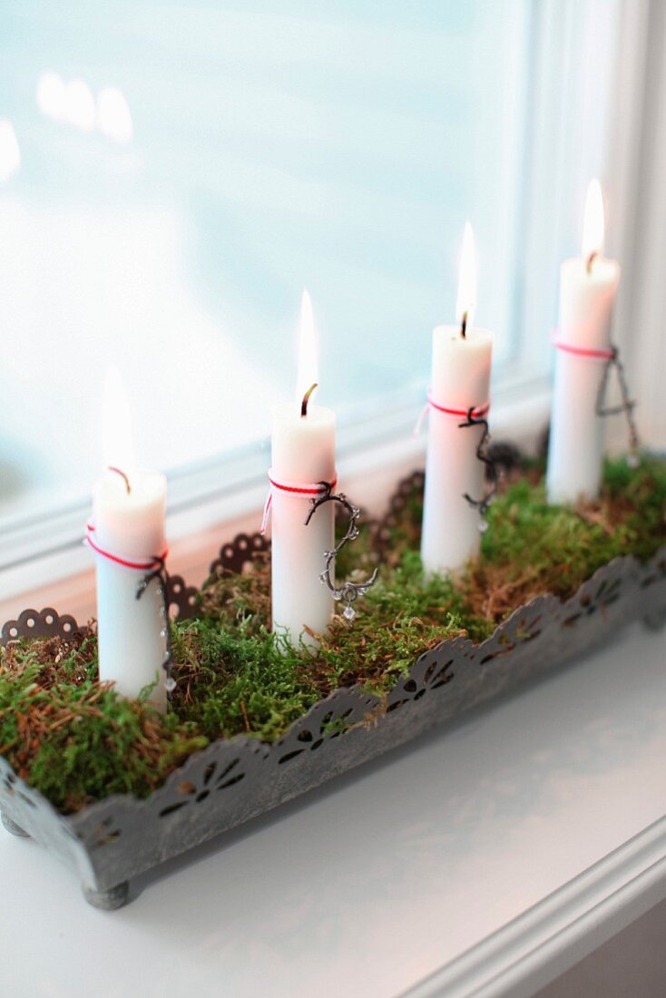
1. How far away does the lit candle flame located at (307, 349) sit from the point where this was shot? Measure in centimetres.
Around 62.4 cm
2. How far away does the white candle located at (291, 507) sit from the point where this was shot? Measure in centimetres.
Around 63.5 cm
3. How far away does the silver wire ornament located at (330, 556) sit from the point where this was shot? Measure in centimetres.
Around 64.3 cm
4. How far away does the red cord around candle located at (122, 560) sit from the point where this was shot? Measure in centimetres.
Around 59.2 cm
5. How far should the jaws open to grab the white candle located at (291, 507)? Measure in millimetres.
Around 20 mm
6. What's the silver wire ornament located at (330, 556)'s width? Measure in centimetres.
Around 1.9 cm
